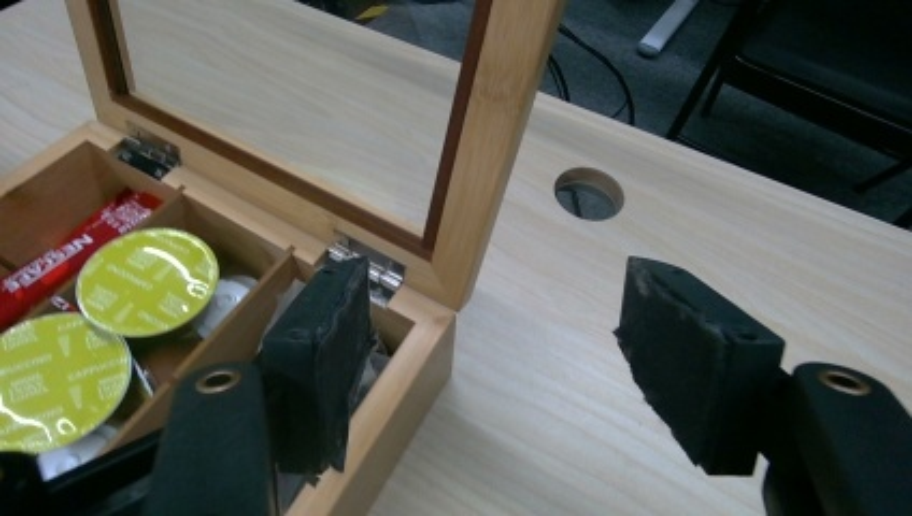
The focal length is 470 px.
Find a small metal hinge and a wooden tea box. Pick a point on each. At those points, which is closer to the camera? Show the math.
Small metal hinge: at (143, 151), depth: about 24.2 cm
Wooden tea box: at (274, 209), depth: about 22.0 cm
Compare the depths: 22.0 < 24.2
Closer: wooden tea box
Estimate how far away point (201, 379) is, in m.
0.065
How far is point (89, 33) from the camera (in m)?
0.222
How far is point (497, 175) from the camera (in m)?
0.160
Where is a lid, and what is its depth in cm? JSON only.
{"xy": [302, 108], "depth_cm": 20.5}
